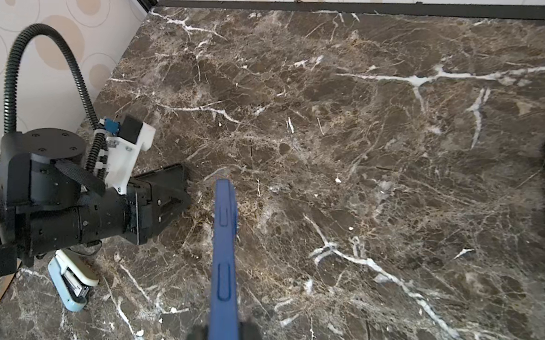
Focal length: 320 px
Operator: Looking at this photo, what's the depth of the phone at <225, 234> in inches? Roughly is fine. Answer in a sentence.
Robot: It's 5 in away.
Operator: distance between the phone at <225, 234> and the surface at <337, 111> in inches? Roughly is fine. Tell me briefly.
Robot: About 14 in apart.
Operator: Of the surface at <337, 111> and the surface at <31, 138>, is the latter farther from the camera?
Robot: no
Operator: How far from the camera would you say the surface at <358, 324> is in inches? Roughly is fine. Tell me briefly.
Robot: Roughly 13 in from the viewpoint.
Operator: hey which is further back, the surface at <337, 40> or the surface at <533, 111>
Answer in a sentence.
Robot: The surface at <337, 40> is farther.
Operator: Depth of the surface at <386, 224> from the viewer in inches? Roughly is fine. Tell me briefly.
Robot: 14 in or so.
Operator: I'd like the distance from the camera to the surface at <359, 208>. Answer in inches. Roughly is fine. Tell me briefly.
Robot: Close to 15 in.
